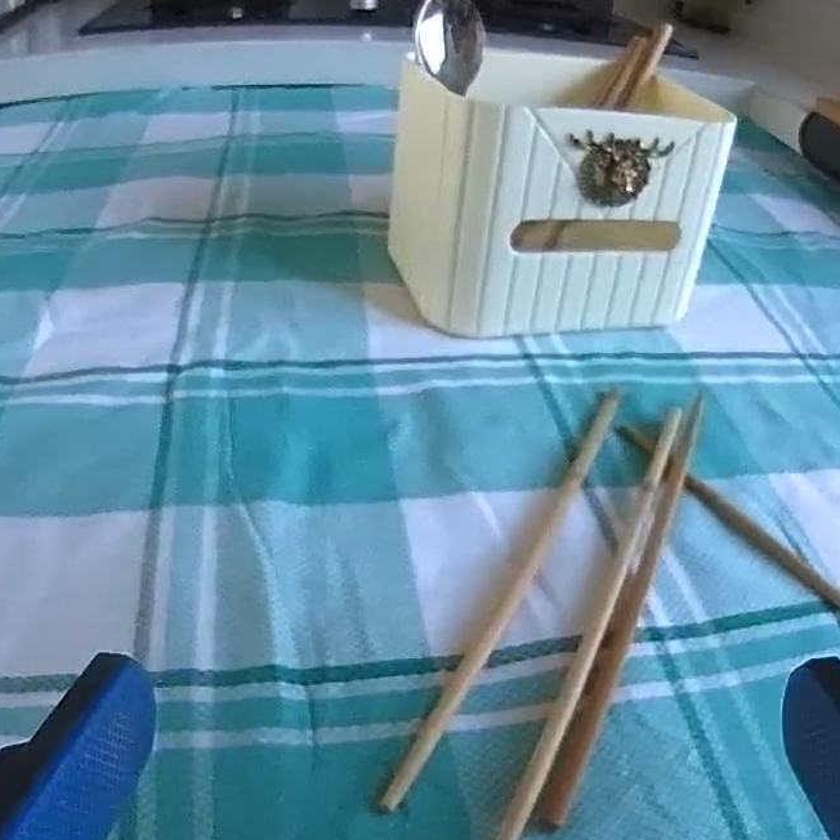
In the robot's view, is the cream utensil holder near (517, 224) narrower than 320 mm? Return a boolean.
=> true
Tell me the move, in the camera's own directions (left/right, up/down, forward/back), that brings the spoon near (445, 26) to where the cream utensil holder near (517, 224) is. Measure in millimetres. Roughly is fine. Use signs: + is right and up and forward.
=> +36, -128, -29
